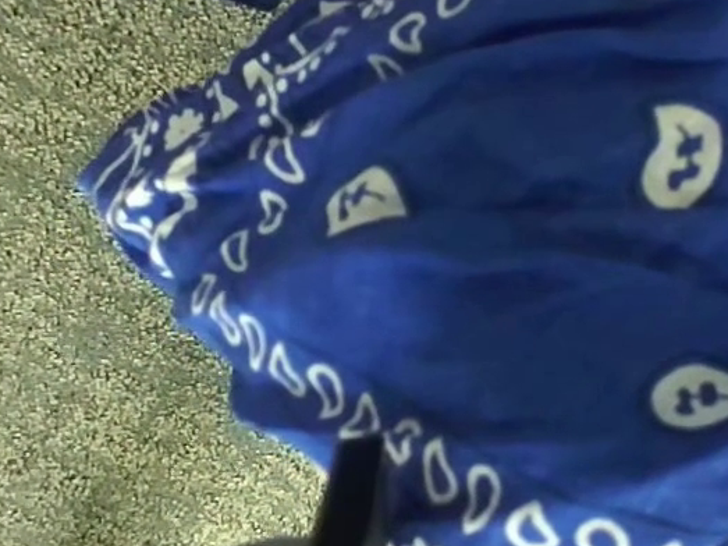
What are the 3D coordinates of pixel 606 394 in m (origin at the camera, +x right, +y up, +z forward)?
(0.032, -0.016, 0.133)

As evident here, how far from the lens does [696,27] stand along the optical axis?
0.455 feet

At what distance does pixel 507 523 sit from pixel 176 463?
37.21 inches

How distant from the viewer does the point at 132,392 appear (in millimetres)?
1017

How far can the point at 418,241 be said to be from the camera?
144 millimetres

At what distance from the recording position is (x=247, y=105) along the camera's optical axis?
0.639 ft

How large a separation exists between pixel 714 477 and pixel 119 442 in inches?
37.57

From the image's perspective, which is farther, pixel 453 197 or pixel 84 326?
pixel 84 326

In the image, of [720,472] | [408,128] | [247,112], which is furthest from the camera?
[247,112]

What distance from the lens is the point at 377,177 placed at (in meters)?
0.153

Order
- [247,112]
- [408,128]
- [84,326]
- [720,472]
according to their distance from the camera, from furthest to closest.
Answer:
1. [84,326]
2. [247,112]
3. [408,128]
4. [720,472]

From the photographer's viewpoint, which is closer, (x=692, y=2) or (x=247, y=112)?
(x=692, y=2)

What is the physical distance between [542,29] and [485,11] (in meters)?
0.011

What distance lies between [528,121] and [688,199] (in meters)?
0.025

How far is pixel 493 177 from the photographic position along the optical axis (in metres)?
0.144

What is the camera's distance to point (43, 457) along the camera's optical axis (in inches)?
40.35

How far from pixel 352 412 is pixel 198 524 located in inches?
37.65

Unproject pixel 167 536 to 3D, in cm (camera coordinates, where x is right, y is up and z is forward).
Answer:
(-19.9, -27.1, 105.9)

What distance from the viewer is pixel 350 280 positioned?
0.486ft

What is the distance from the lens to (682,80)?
13.9cm

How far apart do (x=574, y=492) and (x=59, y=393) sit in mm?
941

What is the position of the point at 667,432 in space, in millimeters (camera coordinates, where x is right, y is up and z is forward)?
(40, -21, 131)

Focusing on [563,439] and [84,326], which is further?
[84,326]
